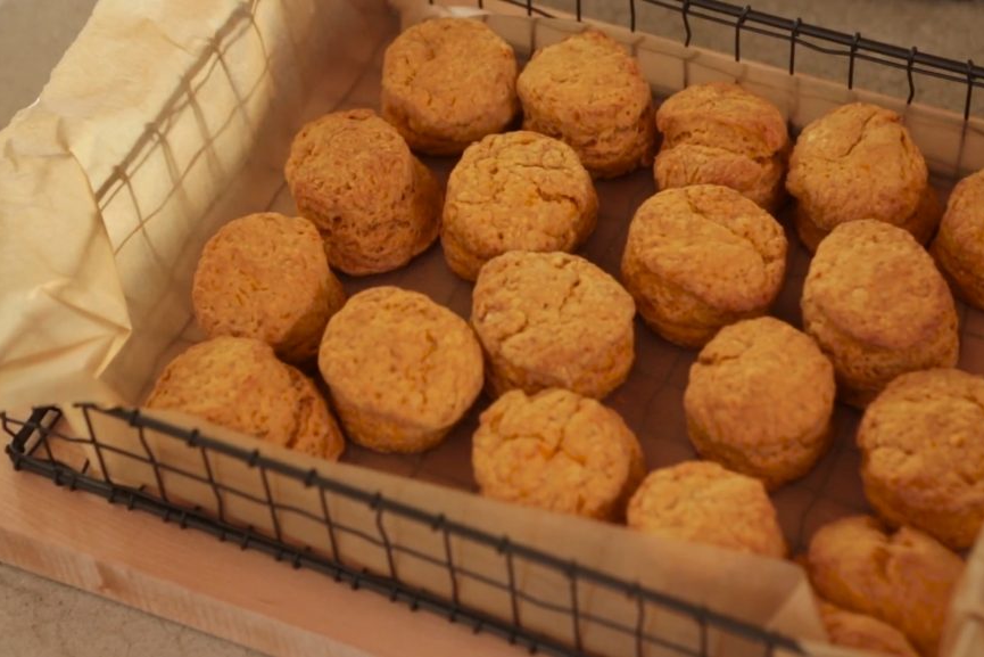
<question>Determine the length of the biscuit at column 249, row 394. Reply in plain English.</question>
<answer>6.0 centimeters or so.</answer>
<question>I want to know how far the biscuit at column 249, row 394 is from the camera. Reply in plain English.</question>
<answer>It's about 70.3 centimeters away.</answer>
